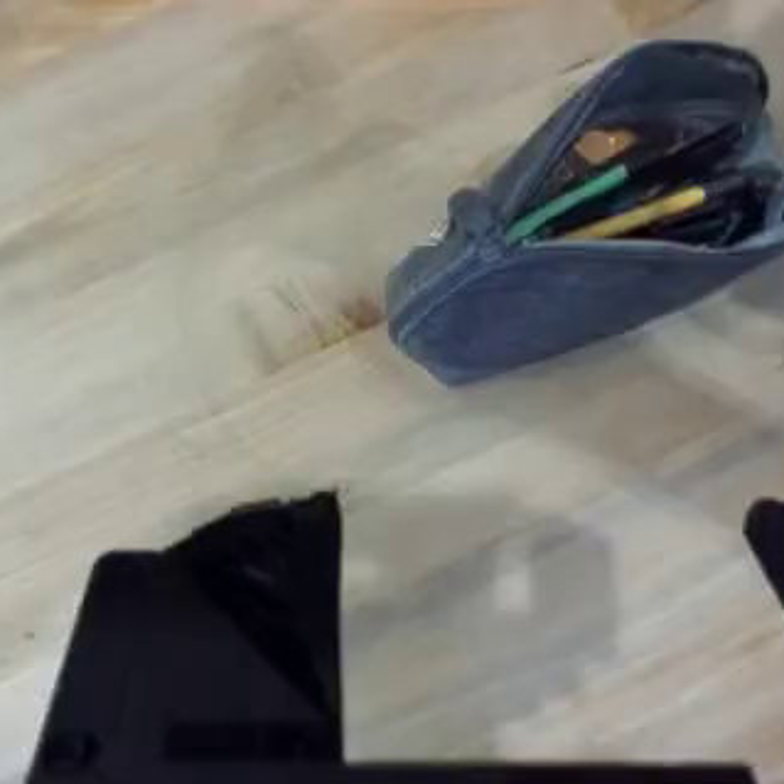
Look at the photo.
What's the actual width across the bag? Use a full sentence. The width across the bag works out to 4.5 in.
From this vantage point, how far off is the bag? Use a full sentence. In this image, the depth of the bag is roughly 17.4 in.
